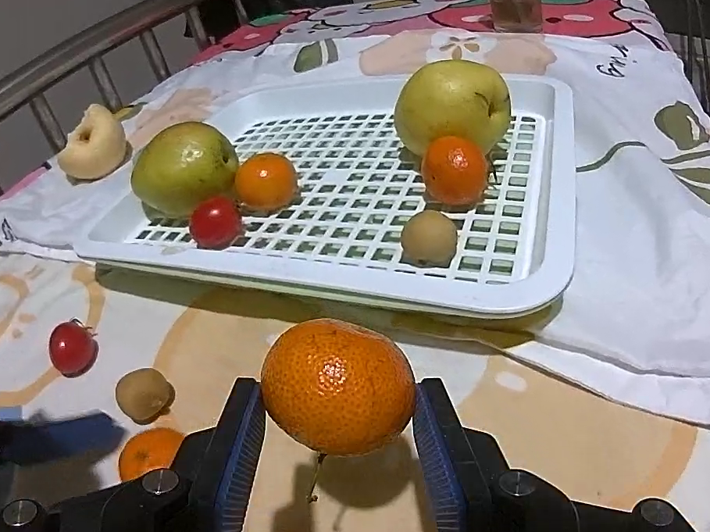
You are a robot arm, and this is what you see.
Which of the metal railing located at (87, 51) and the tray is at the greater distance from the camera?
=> the metal railing
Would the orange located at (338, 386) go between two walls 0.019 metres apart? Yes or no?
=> no
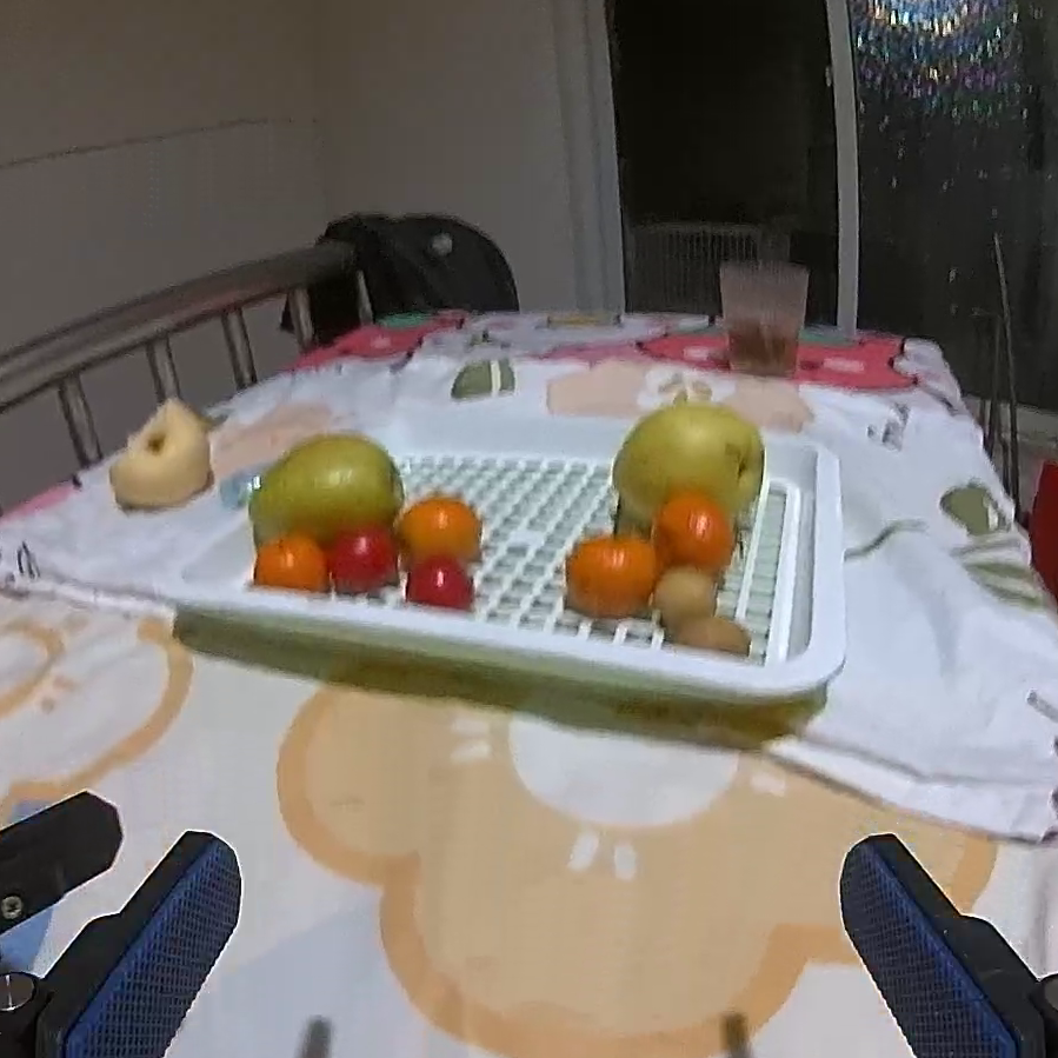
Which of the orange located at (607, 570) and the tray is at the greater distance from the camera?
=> the tray
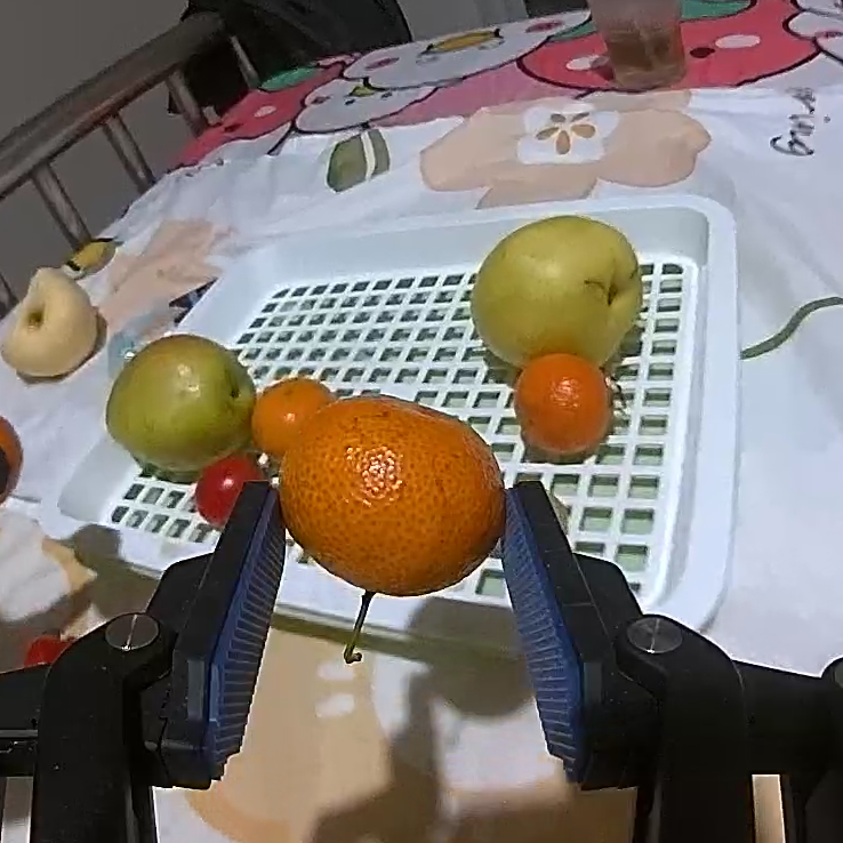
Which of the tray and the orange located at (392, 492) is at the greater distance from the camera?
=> the tray
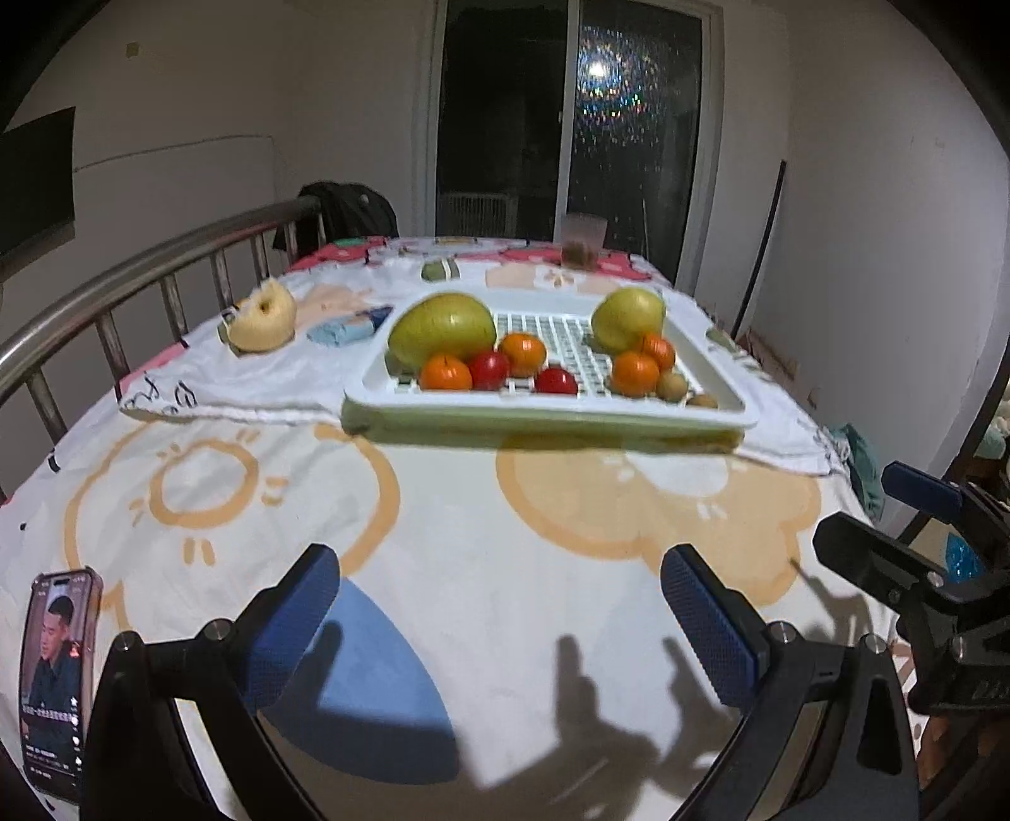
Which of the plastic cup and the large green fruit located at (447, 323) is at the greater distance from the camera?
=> the plastic cup
